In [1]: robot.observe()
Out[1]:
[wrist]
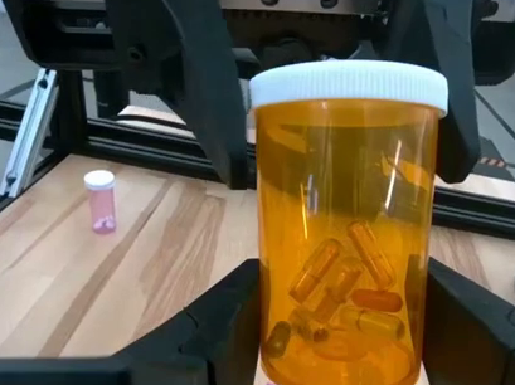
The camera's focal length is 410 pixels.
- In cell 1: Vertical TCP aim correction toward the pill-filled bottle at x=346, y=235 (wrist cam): up
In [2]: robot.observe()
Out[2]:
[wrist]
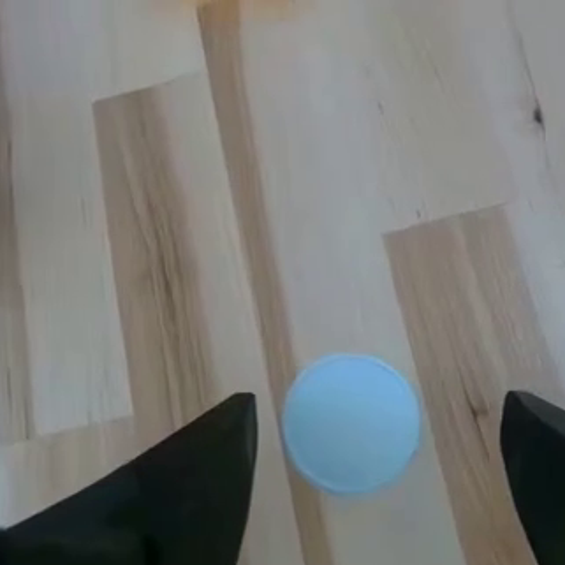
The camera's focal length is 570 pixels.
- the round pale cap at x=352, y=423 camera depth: 4.3 inches
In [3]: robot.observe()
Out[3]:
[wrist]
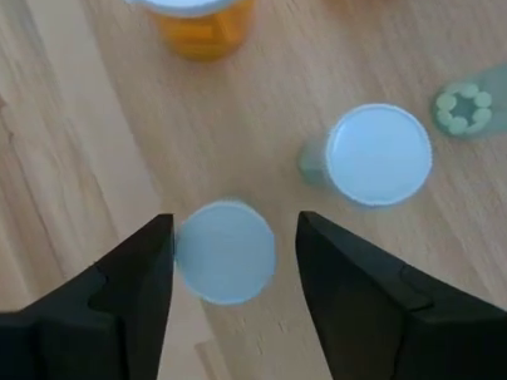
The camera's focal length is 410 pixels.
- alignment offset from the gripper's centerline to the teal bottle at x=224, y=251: 0.2 inches left and 0.0 inches down
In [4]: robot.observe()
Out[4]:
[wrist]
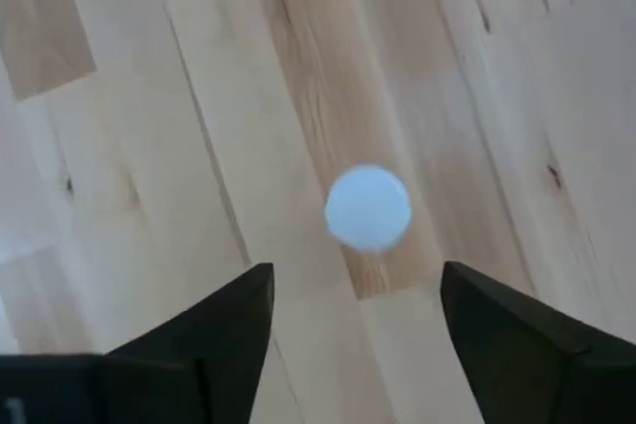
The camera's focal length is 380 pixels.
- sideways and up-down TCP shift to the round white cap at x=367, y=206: 0.1 inches right and 0.6 inches up
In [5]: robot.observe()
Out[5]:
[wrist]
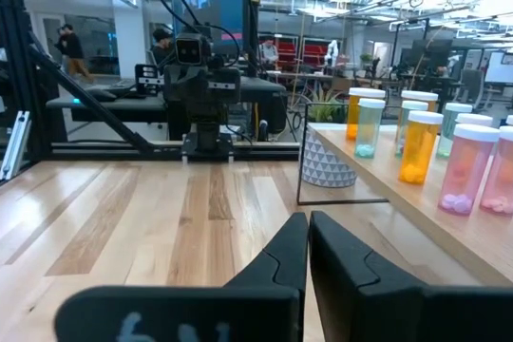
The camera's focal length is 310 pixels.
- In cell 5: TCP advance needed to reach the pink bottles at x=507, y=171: 4.1 inches
